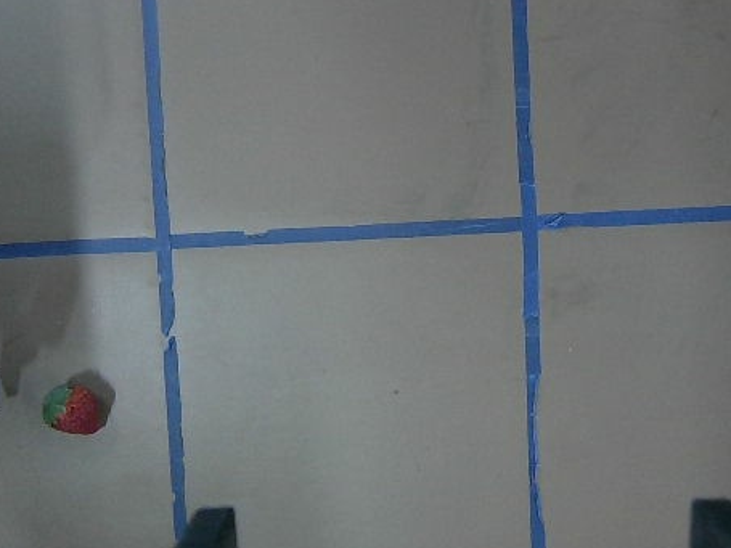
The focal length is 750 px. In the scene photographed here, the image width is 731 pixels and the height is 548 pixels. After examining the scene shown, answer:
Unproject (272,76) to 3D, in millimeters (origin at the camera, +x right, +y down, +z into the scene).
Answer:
(-61, -129, 487)

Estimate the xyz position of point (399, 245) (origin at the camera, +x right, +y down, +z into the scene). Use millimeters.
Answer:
(22, -19, 490)

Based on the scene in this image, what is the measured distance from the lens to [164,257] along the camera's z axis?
0.502 m

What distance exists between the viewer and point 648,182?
475 mm

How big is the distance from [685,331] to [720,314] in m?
0.026

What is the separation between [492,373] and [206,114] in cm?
25.4

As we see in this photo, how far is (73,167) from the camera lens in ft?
1.645

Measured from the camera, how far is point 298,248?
1.625 ft

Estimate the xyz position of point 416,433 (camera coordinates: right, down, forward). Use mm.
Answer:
(35, 106, 500)

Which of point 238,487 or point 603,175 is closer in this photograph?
point 603,175

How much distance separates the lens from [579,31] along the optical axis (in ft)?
1.541

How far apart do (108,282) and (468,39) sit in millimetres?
286

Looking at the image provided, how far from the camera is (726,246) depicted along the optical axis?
0.475 metres

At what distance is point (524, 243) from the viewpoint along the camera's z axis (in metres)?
0.484

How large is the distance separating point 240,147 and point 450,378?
0.206 m

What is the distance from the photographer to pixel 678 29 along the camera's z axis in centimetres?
46.5

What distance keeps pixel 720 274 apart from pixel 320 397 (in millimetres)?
276

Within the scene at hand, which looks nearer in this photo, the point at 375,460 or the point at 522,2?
the point at 522,2

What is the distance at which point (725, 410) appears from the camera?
484 mm

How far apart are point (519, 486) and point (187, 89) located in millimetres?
343
